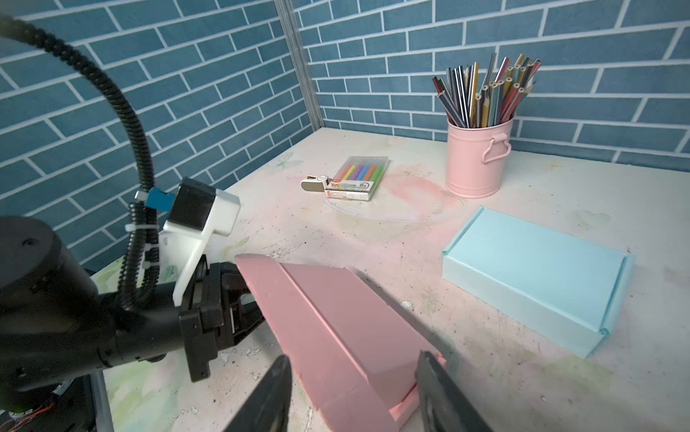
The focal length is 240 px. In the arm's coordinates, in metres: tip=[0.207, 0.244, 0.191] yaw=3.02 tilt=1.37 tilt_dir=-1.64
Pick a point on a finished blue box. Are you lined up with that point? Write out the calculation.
Finished blue box: pixel (550, 278)
Where the gripper would land, going straight down: below the picture
Gap right in the picture ≈ 0.182 m
Gap up in the picture ≈ 0.121 m
Picture right, in the arm's axes = (cos(yaw), sin(yaw)) = (cos(3.02), sin(3.02)) = (-0.993, 0.121)
Picture up, in the arm's axes = (-sin(yaw), cos(yaw)) = (-0.121, -0.993)
Move = gap right · picture right + gap up · picture up = 0.182 · (-0.993, 0.121) + 0.121 · (-0.121, -0.993) = (-0.195, -0.098) m
Goal = tip + move = (0.207, 0.244) + (-0.195, -0.098) = (0.012, 0.146) m
Length of the move = √((-0.195)² + (-0.098)²) = 0.218 m
Lined up (within 0.02 m)? 0.218 ≥ 0.02, so no
